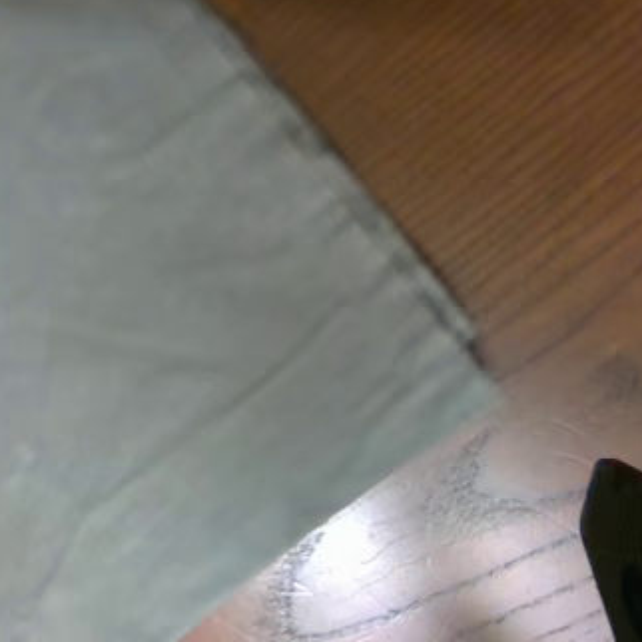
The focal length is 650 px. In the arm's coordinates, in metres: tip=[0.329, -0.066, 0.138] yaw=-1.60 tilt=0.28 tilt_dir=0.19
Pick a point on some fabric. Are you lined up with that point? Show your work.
Fabric: pixel (18, 264)
Where the gripper would land: (285, 312)
Gap right in the picture ≈ -0.103 m
Gap up in the picture ≈ 0.016 m
Picture right, in the arm's axes = (cos(yaw), sin(yaw)) = (cos(-1.60), sin(-1.60)) = (-0.029, -1.000)
Picture up, in the arm's axes = (-sin(yaw), cos(yaw)) = (1.000, -0.029)
Move = gap right × picture right + gap up × picture up = -0.103 × (-0.029, -1.000) + 0.016 × (1.000, -0.029) = (0.019, 0.103) m
Target = tip + move = (0.329, -0.066) + (0.019, 0.103) = (0.348, 0.037) m
Length of the move = √(0.019² + 0.103²) = 0.105 m
Lined up (within 0.02 m)? 0.105 ≥ 0.02, so no
